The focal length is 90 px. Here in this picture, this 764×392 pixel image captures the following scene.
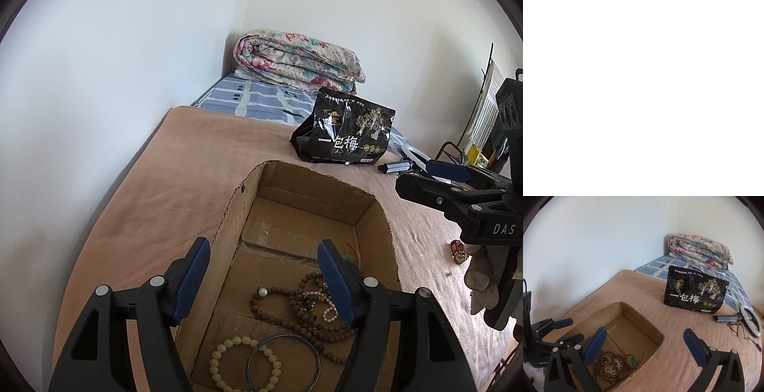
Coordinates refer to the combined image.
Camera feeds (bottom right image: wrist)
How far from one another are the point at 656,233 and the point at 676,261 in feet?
1.066

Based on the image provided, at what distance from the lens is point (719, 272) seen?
716 mm

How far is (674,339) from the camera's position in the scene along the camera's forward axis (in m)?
0.244

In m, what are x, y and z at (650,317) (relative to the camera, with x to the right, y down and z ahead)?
(0.022, 0.054, 0.305)

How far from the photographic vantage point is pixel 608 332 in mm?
246

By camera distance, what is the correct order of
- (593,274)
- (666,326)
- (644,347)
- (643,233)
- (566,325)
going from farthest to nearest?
1. (643,233)
2. (593,274)
3. (666,326)
4. (644,347)
5. (566,325)

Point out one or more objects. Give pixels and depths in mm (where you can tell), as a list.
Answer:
- folded floral quilt [699,250]: 720 mm
- red-and-green tassel [632,360]: 190 mm
- beads [607,364]: 177 mm
- box [651,328]: 215 mm
- black snack bag [694,292]: 288 mm
- small tripod [749,321]

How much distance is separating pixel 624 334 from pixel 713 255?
1.015 metres

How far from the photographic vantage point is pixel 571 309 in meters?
0.318

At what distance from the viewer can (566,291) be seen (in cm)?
27.6

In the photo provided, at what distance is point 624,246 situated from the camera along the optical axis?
45.8 centimetres

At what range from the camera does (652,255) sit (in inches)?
29.88

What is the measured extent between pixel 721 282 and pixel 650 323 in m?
0.274

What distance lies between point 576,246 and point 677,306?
459 millimetres

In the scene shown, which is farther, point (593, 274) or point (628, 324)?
point (593, 274)

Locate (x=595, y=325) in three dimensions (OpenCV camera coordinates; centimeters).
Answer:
(-14.2, 7.2, 23.4)

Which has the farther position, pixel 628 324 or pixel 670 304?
pixel 670 304

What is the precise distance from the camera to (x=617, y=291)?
402 mm
